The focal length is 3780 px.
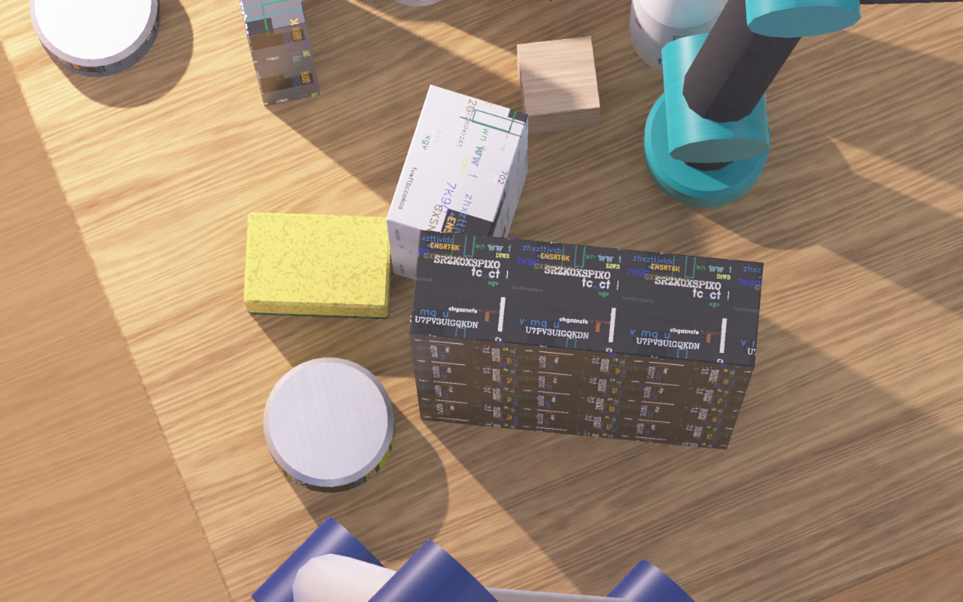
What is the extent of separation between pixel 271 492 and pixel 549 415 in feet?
0.644

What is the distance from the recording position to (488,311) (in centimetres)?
220.2

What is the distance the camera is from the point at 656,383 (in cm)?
227.5

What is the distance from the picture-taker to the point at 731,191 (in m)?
2.482

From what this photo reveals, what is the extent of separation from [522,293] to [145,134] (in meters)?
0.421

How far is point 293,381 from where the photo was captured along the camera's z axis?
245.6 centimetres

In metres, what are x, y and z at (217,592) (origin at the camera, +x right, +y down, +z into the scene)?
(-0.219, 0.241, 3.127)

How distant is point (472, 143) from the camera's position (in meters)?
2.360

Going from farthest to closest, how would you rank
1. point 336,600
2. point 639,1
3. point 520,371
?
point 639,1 → point 520,371 → point 336,600

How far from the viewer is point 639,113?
8.290 ft

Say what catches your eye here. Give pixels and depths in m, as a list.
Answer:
- box [458, 174]: 2.356 m

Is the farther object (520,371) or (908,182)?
(908,182)

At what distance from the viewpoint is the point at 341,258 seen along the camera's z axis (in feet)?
8.100

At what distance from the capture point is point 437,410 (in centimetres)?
244.2

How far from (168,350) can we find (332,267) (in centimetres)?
12.5

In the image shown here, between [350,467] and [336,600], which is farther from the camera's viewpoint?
[350,467]

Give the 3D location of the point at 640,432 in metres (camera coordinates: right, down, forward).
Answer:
(0.103, 0.085, 2.447)

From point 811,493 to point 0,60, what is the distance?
40.54 inches
